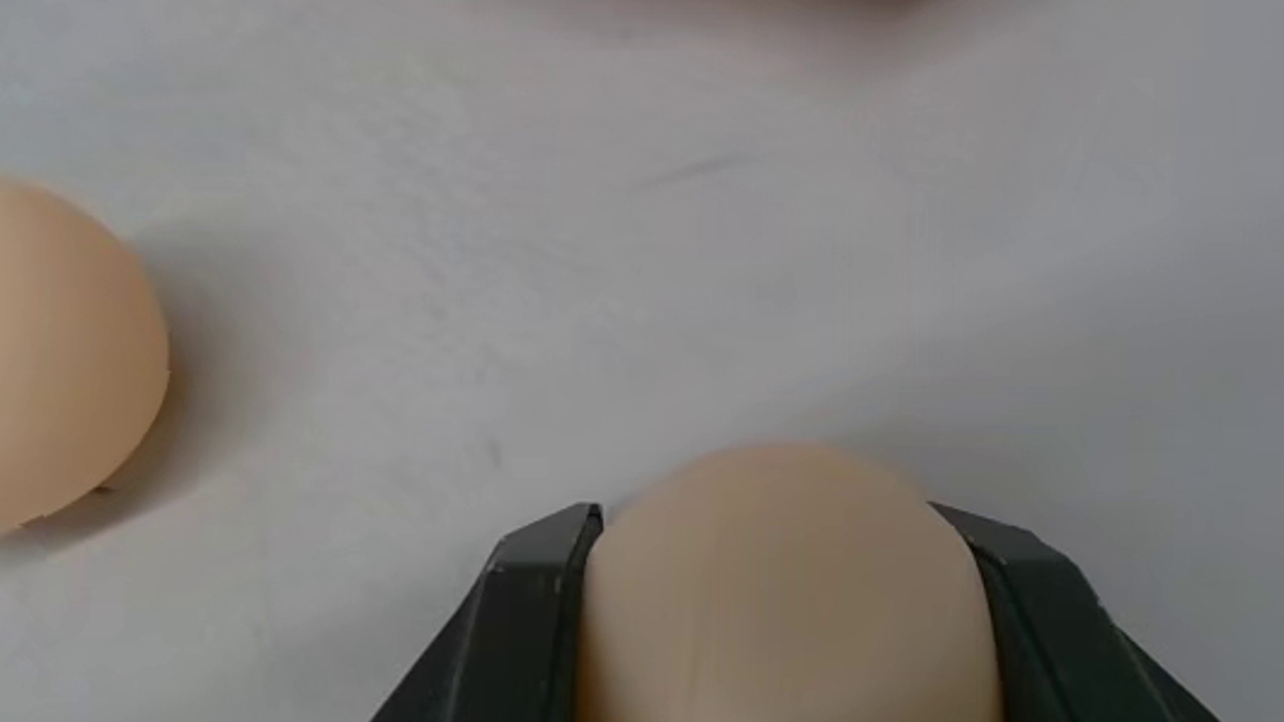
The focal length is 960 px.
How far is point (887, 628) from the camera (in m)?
0.069
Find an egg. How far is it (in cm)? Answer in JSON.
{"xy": [25, 323], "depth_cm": 9.1}
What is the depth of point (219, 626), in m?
0.106
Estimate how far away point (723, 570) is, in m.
0.072
